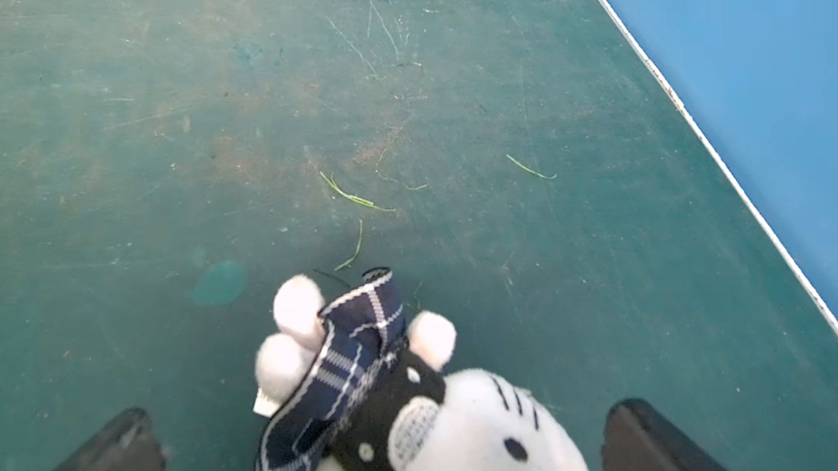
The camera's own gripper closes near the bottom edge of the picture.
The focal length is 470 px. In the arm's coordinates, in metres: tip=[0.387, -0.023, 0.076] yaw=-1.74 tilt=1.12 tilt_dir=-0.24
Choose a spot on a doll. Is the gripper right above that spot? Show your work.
Doll: at (424, 459)
Going straight down, the gripper lands at: (374, 464)
Error right in the image ≈ 0.012 m
Error up in the image ≈ 0.001 m
Image right, in the arm's axes = (cos(yaw), sin(yaw)) = (cos(-1.74), sin(-1.74)) = (-0.168, -0.986)
Image up, in the arm's axes = (-sin(yaw), cos(yaw)) = (0.986, -0.168)
Move = error right × image right + error up × image up = 0.012 × (-0.168, -0.986) + 0.001 × (0.986, -0.168) = (-0.001, -0.012) m
Target = tip + move = (0.387, -0.023) + (-0.001, -0.012) = (0.386, -0.035) m
Distance to move = √((-0.001)² + (-0.012)²) = 0.012 m
Lined up (within 0.02 m)? 0.012 < 0.02, so yes
